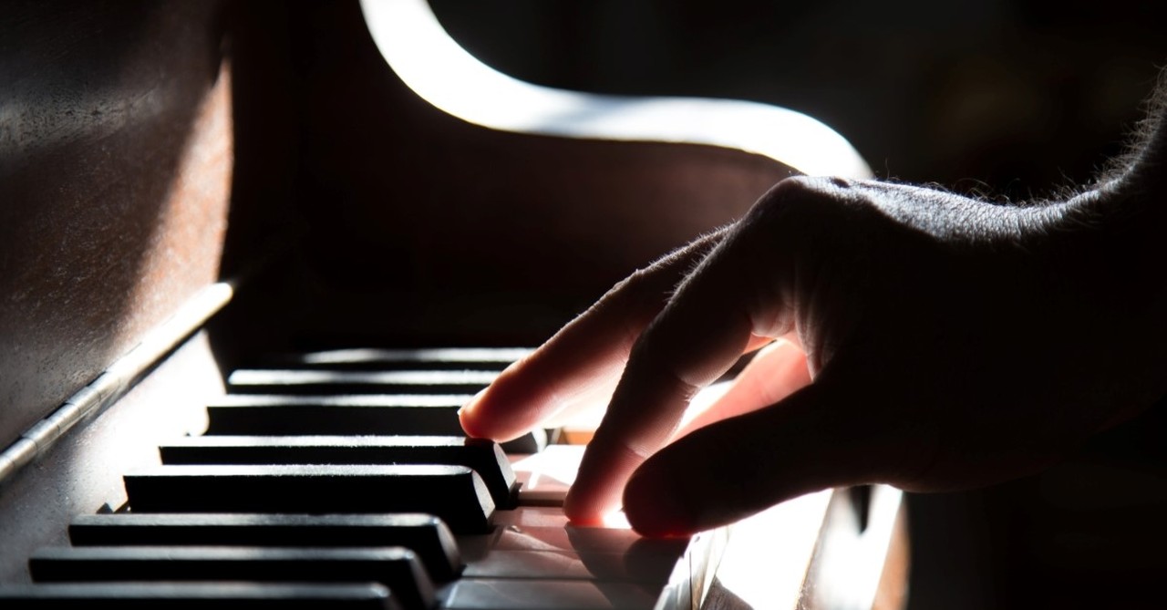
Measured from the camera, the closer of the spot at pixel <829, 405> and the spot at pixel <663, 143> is the spot at pixel <829, 405>.
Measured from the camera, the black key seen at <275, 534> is 43 centimeters away.
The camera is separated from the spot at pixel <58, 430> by 46 centimeters.
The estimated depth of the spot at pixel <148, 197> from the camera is 52 centimeters.
